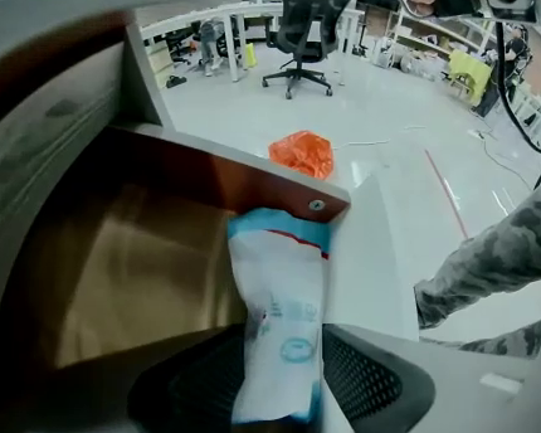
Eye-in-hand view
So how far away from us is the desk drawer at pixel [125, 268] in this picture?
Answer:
11.3 cm
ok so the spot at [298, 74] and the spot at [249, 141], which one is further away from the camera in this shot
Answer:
The spot at [298, 74]
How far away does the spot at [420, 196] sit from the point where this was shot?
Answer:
87.1 cm
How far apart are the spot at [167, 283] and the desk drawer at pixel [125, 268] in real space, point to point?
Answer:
3.3 cm
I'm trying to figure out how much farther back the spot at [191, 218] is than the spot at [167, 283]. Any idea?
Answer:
2.6 cm
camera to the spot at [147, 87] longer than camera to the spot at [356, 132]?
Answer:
No
